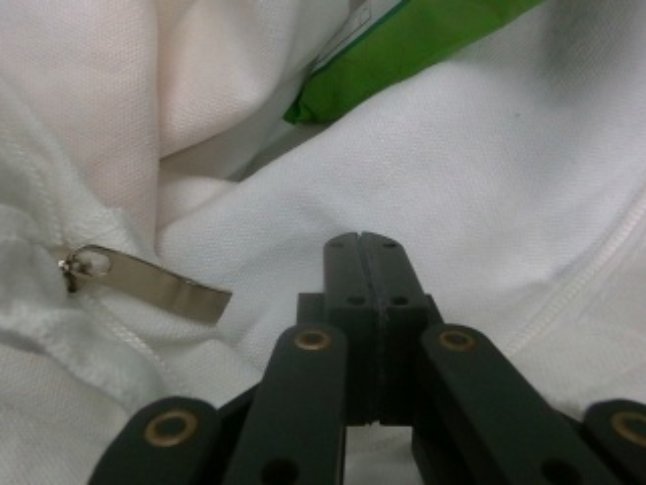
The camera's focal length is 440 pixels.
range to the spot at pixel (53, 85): 0.105 meters.
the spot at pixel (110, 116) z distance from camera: 0.107 meters.
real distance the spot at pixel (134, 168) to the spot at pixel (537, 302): 0.107 meters.
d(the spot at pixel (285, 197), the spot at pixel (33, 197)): 0.057 meters.
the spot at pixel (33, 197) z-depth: 0.096 meters.
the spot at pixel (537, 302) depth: 0.110 meters.
